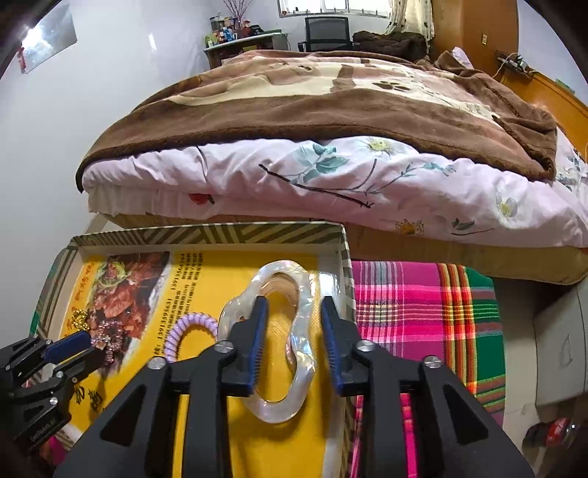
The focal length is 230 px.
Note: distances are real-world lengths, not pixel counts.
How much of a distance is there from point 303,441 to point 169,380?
9.3 centimetres

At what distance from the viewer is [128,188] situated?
0.460m

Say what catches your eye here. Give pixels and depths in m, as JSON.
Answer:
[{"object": "plaid cloth", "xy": [412, 305], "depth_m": 0.142}]

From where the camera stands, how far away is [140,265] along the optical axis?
0.613ft

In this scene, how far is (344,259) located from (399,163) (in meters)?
0.257

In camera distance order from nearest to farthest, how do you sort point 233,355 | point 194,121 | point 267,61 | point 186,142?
point 233,355 < point 186,142 < point 194,121 < point 267,61

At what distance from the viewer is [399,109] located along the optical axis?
18.03 inches

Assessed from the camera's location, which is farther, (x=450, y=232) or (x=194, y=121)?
(x=194, y=121)

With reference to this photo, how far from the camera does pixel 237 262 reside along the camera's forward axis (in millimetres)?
176

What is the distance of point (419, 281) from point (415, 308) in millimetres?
23

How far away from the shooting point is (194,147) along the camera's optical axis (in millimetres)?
412

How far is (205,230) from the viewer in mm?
164

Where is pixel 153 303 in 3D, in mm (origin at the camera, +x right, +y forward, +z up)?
(-118, 161, -48)

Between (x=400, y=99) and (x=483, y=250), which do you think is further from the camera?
(x=400, y=99)

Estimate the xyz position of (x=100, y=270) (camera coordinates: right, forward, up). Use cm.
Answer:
(-22.3, 19.1, -2.7)

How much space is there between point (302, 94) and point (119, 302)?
63.1 cm

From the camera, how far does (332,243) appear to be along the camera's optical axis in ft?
0.517

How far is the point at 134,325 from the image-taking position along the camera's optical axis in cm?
15.0
